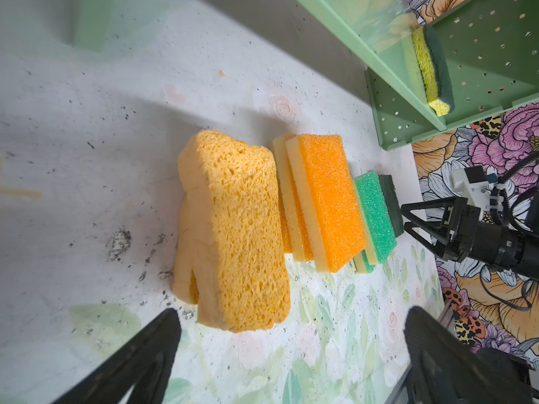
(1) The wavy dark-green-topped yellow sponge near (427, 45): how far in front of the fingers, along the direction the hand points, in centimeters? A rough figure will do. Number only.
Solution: 31
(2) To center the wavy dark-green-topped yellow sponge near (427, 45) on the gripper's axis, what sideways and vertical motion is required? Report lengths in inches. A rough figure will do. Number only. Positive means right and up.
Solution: (8, 4)
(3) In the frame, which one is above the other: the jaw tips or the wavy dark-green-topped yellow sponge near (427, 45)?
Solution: the wavy dark-green-topped yellow sponge near (427, 45)
